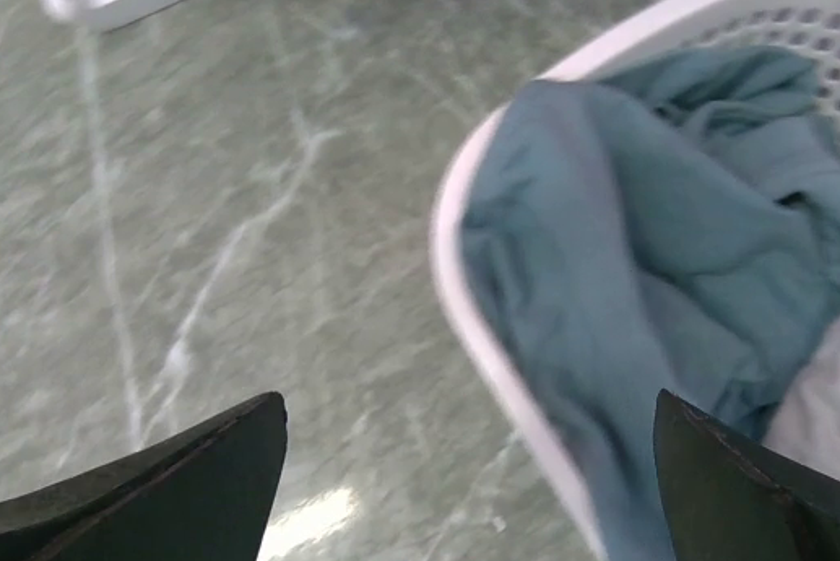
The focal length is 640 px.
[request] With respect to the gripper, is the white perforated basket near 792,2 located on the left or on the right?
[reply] right
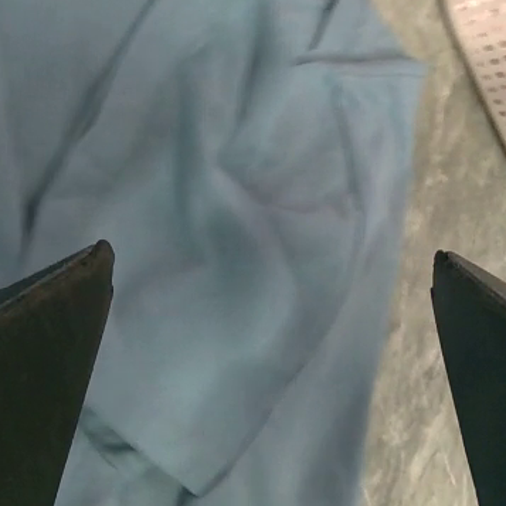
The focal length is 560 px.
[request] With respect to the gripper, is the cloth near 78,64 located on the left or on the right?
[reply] left
